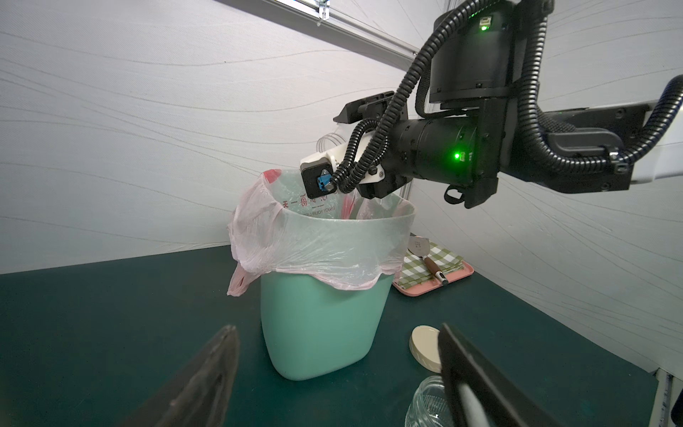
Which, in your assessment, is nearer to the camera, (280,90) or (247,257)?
(247,257)

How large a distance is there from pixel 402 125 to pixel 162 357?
1.468 ft

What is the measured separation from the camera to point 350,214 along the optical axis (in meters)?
0.440

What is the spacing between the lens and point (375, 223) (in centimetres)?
28.0

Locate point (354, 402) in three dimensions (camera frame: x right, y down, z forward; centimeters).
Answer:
(2.4, 26.5, 34.4)

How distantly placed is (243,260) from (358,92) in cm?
58.6

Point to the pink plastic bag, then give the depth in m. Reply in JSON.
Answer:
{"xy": [313, 248], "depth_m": 0.266}

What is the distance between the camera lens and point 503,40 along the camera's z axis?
15.3 centimetres

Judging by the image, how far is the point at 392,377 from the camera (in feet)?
1.272

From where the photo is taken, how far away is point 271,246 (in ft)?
0.901

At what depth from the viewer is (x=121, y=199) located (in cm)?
49.6

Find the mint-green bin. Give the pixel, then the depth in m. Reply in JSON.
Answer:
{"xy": [317, 325], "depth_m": 0.315}

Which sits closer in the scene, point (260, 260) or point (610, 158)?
point (610, 158)

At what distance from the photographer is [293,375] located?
0.347m

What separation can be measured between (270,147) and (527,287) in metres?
0.799

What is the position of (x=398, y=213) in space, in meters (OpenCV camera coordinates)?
(0.095, 0.011, 0.370)

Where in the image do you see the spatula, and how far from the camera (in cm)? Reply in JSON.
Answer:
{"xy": [419, 245], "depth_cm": 78.6}

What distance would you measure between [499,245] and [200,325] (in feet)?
2.628

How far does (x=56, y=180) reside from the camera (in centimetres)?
42.9

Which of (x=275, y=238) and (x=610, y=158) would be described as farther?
(x=275, y=238)
